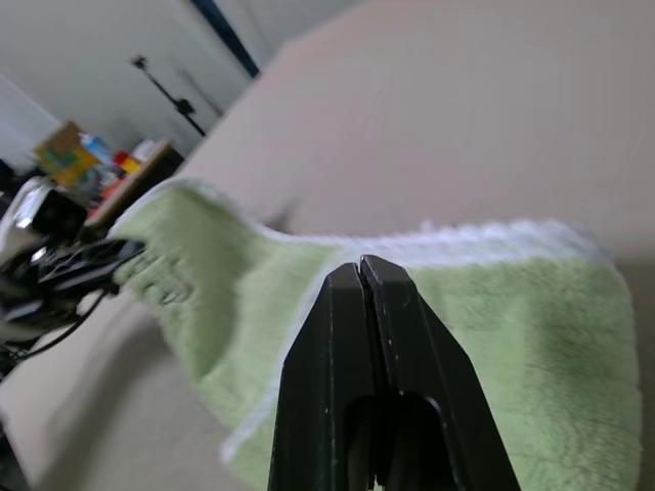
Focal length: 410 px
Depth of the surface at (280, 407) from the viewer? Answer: Roughly 6.1 centimeters from the viewpoint.
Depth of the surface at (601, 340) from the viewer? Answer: Roughly 10.7 centimeters from the viewpoint.
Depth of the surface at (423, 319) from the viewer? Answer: Roughly 7.0 centimeters from the viewpoint.
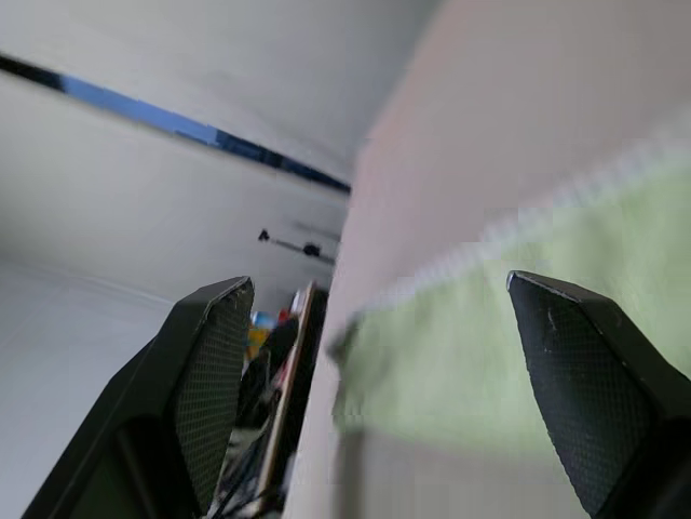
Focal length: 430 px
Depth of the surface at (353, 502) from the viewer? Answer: Roughly 39.1 centimeters from the viewpoint.
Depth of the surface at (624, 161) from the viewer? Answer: Roughly 19.0 centimeters from the viewpoint.
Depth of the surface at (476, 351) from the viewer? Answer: Roughly 26.4 centimeters from the viewpoint.
